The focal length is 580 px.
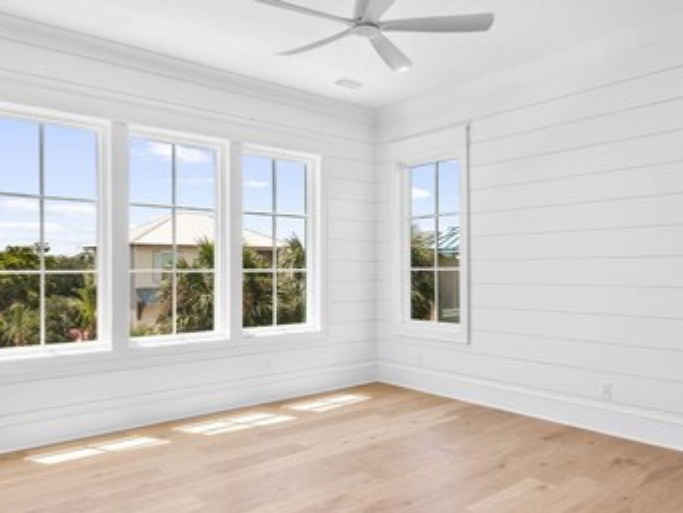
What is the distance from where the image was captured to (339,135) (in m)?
5.71

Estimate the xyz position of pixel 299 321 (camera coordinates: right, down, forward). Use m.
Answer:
(-0.39, 0.62, 5.54)

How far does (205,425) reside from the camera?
441 cm

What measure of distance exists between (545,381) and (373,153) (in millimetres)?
2844

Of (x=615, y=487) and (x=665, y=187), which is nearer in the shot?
(x=615, y=487)

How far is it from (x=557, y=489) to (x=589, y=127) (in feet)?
8.40

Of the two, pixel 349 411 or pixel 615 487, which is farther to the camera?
pixel 349 411

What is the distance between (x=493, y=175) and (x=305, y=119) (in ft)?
5.93

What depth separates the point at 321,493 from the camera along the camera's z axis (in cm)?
308

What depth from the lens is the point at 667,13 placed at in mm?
3698

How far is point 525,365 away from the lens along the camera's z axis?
4.60 meters

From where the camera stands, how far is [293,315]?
5.49m

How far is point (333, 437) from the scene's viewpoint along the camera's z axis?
4.05 meters

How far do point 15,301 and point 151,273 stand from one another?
0.94 m

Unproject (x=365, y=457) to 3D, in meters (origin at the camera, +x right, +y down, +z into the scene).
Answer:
(0.16, 1.26, 3.63)

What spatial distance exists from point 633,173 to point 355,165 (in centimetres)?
268

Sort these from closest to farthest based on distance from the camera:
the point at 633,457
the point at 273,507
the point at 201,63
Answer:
the point at 273,507, the point at 633,457, the point at 201,63

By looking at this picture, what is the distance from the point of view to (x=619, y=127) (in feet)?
13.2

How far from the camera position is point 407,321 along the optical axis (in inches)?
225

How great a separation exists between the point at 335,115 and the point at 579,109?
91.1 inches

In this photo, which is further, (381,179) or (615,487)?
(381,179)

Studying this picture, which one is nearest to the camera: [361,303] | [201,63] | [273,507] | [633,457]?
[273,507]

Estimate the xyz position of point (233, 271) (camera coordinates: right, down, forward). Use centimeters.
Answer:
(-90, 13, 497)
